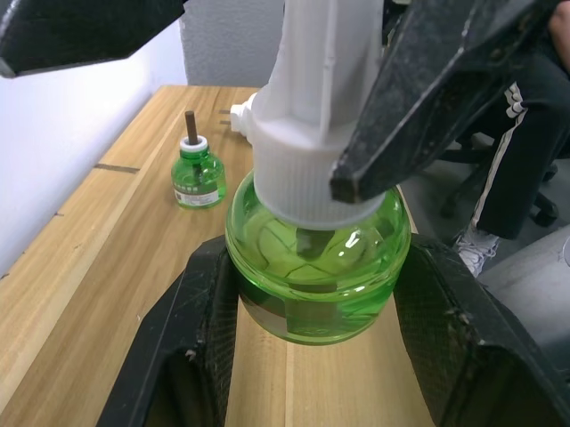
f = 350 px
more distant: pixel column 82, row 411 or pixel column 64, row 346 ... Pixel column 64, row 346.
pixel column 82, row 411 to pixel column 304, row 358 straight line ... 11.2 cm.
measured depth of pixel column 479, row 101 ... 5.5 cm.
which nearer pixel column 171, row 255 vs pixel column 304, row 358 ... Pixel column 304, row 358.
